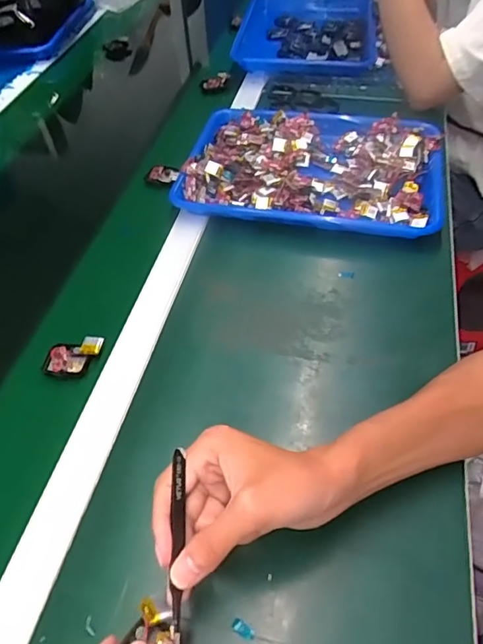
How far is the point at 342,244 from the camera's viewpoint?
62.5cm

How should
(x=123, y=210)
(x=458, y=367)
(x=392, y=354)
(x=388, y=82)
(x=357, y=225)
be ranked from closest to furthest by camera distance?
(x=458, y=367) < (x=392, y=354) < (x=357, y=225) < (x=123, y=210) < (x=388, y=82)

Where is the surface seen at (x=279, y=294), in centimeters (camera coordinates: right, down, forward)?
(4.2, -3.0, 55.7)

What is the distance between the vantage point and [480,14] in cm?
71.0

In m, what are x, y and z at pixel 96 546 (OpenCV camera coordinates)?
(-0.114, 0.176, 0.400)

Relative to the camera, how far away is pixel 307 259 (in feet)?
2.000

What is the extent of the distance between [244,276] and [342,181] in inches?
7.89

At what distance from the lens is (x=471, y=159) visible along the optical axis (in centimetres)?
92.2

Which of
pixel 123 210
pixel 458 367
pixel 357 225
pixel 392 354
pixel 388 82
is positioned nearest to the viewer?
pixel 458 367

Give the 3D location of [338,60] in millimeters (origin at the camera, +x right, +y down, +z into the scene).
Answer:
(164, -444, 863)

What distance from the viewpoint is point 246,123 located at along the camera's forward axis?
756 mm

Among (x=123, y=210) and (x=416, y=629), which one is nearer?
(x=416, y=629)

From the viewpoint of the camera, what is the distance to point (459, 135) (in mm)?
940

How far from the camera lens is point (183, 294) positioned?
0.550 m

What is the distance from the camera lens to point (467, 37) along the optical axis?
27.86 inches

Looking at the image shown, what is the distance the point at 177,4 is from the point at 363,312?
1538 millimetres

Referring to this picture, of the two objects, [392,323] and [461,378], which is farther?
[392,323]

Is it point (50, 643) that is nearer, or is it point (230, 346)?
point (50, 643)

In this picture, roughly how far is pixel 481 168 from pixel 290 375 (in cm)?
66.2

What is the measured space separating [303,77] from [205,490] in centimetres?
74.9

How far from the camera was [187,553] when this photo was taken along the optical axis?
31.4cm

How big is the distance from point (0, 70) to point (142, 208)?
0.577 m

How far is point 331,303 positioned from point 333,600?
11.22 inches
